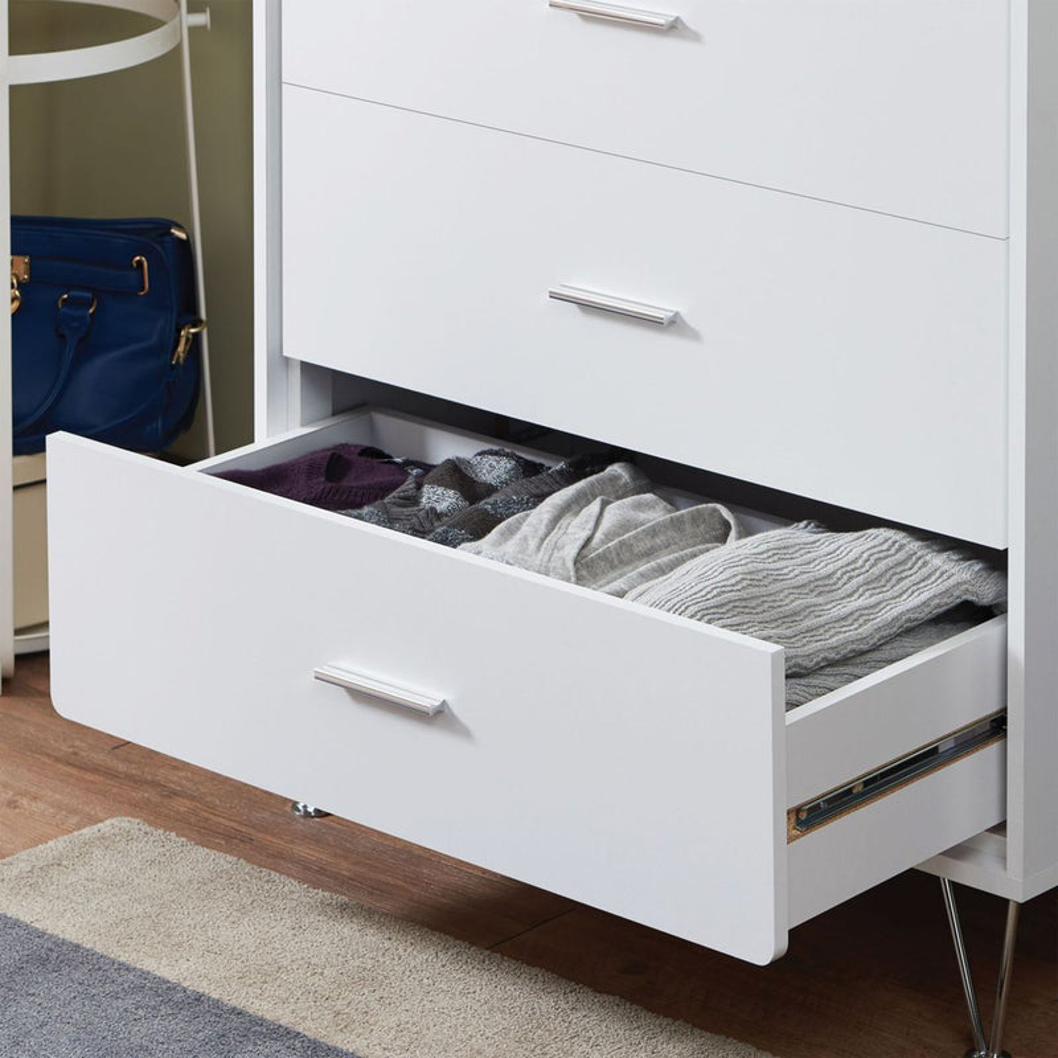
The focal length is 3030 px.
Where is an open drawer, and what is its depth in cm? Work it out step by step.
Pixel: (512, 681)
Edge pixels: (56, 562), (995, 820)
Size in the image = sqrt((995 - 56)^2 + (820 - 562)^2) = 974 px
True size ≈ 79.4 cm
Distance = focal length * true size / size in the image = 3030 * 79.4 / 974 = 247.0 cm
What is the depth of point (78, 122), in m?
3.838
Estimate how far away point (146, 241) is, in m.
3.418
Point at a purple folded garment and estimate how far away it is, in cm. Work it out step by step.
Pixel: (332, 476)
Edge pixels: (218, 476), (427, 468)
Size in the image = sqrt((427 - 218)^2 + (476 - 468)^2) = 209 px
True size ≈ 19.5 cm
Distance = focal length * true size / size in the image = 3030 * 19.5 / 209 = 282.7 cm
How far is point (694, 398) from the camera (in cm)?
261.5
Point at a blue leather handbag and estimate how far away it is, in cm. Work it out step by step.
Pixel: (103, 331)
Edge pixels: (87, 220), (117, 445)
Size in the image = sqrt((117 - 87)^2 + (445 - 220)^2) = 227 px
True size ≈ 25.8 cm
Distance = focal length * true size / size in the image = 3030 * 25.8 / 227 = 344.4 cm
